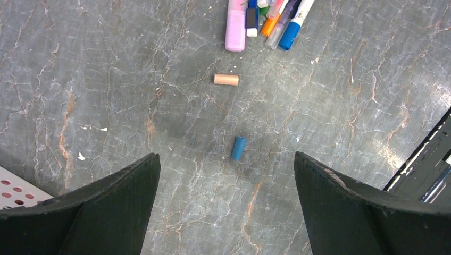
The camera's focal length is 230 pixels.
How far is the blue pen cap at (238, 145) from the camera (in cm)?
30.7
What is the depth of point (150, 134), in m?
0.298
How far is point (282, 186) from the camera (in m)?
0.330
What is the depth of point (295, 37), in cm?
29.8
